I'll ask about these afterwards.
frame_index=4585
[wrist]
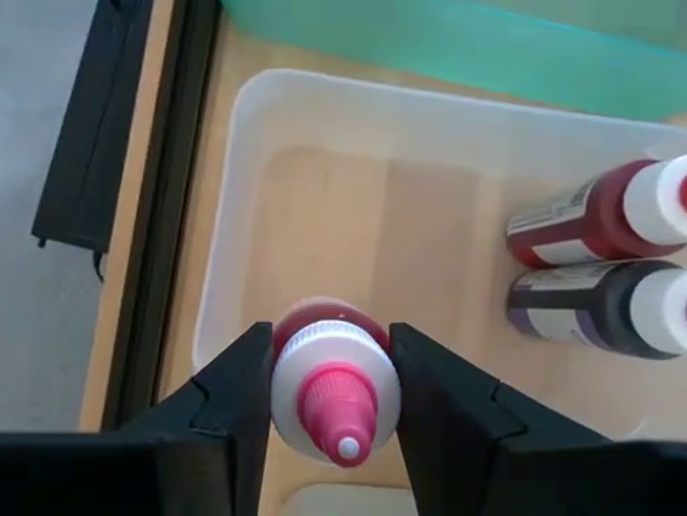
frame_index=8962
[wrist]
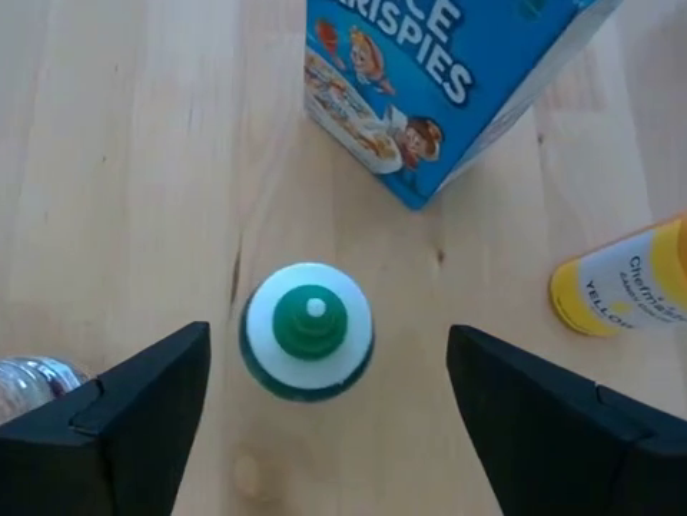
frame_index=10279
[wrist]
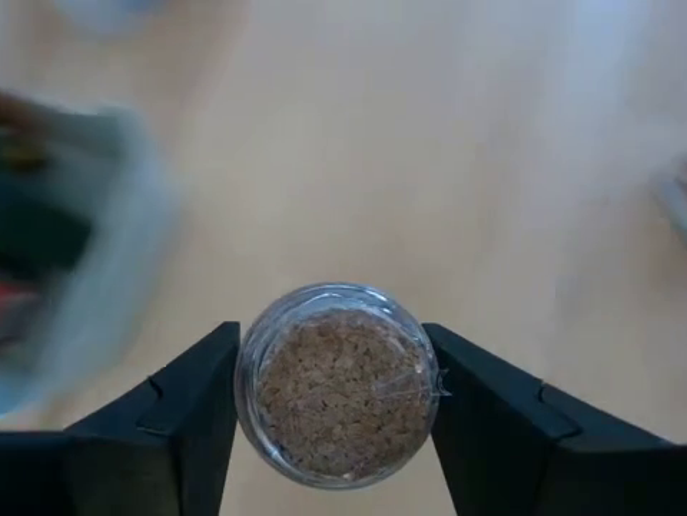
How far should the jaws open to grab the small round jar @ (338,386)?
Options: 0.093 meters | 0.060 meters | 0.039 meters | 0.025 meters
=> 0.039 meters
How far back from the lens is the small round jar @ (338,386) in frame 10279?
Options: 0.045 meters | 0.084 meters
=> 0.084 meters
